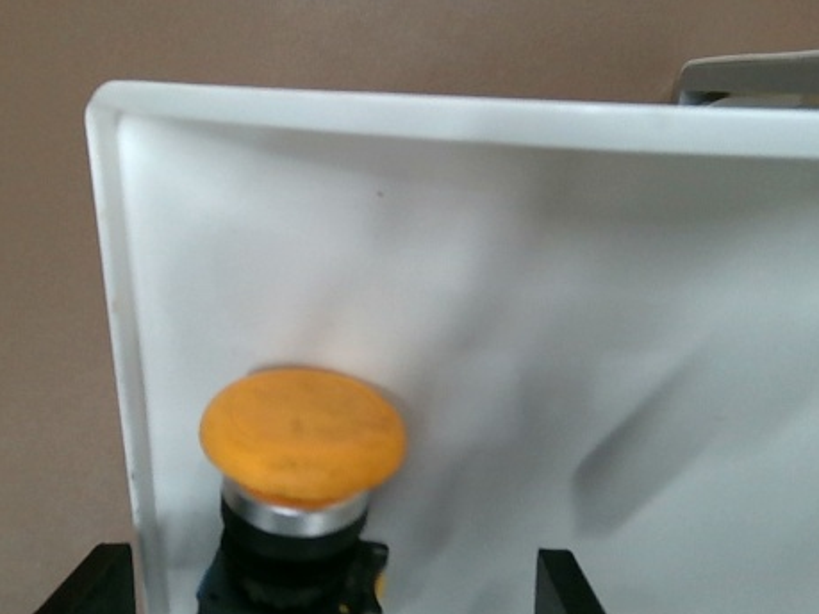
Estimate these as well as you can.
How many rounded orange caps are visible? One.
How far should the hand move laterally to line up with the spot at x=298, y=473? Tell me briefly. Close to 6 millimetres left.
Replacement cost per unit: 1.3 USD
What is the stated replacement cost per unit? 1.3 USD.
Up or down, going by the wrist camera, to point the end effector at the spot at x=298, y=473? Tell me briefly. Up, in the image.
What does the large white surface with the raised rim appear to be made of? It appears to be made of smooth plastic.
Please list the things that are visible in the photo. A white tray, an orange-topped device, black gripper tips, a grey object and a brown surface.
